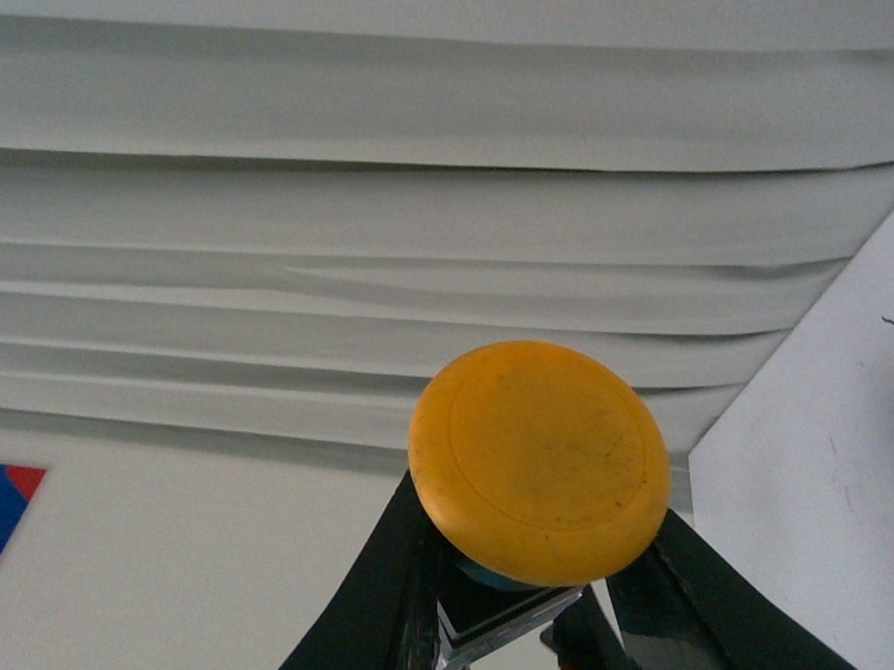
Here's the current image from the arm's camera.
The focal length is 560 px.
Quick check: width of the yellow button?
Options: 3.5 cm | 2.1 cm | 1.3 cm
3.5 cm
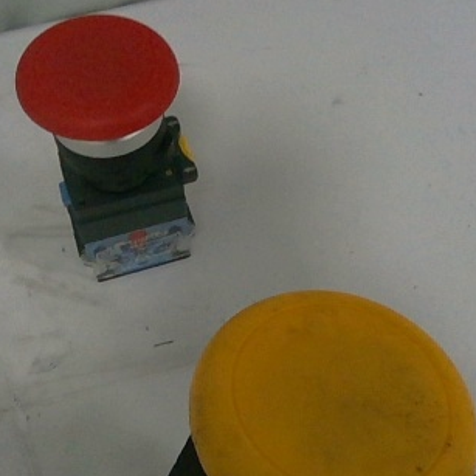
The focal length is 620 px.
Quick check: width of the red-capped button located at column 96, row 76?
Options: 3.7 cm | 13.2 cm | 7.0 cm | 1.9 cm
3.7 cm
